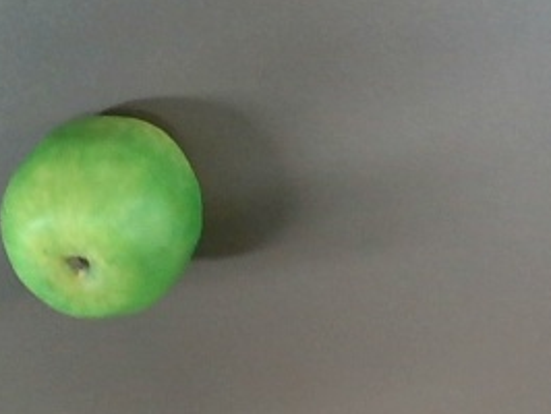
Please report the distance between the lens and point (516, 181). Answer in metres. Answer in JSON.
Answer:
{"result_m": 0.350}
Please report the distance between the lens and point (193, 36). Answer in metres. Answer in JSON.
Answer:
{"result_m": 0.345}
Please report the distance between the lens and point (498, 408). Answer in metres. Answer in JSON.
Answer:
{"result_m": 0.399}
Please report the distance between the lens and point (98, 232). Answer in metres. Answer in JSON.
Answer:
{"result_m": 0.309}
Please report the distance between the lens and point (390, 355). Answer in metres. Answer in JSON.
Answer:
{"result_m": 0.395}
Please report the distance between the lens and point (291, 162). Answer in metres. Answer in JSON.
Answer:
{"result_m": 0.361}
